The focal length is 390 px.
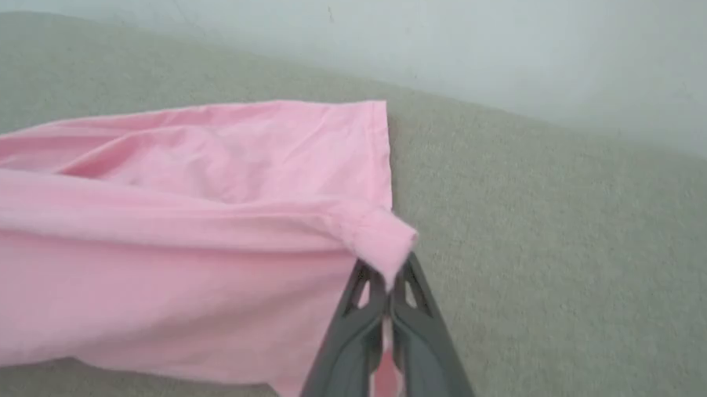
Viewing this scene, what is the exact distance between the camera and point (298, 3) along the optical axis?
514 millimetres

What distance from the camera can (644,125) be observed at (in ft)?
1.435

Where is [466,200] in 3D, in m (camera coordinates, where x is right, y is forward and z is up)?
(0.086, 0.288, -0.002)

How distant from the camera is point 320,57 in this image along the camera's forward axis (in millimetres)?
566

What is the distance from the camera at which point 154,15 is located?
64.1 cm

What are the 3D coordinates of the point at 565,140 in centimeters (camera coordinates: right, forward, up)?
(19.7, 34.5, 5.4)

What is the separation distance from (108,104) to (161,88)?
0.049m

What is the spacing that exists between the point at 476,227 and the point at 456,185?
0.042 m

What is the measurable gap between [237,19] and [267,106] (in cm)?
30.9

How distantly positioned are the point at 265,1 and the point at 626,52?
447 mm

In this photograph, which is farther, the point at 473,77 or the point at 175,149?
the point at 473,77

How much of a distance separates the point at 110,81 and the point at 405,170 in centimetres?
31.6

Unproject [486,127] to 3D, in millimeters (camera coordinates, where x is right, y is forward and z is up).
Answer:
(124, 355, 67)

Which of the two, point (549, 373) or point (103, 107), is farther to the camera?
point (103, 107)

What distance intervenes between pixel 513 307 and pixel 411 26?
0.369 metres

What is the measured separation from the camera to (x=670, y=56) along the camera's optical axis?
0.372m

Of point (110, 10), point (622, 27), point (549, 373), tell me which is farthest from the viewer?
point (110, 10)

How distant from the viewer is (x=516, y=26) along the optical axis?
417mm

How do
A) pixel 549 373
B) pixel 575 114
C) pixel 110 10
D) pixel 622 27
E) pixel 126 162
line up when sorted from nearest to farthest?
pixel 549 373
pixel 126 162
pixel 622 27
pixel 575 114
pixel 110 10

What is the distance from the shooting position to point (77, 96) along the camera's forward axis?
39.0 cm

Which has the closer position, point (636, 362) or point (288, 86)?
point (636, 362)

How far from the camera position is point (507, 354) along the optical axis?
0.702 feet

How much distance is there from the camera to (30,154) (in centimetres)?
29.6
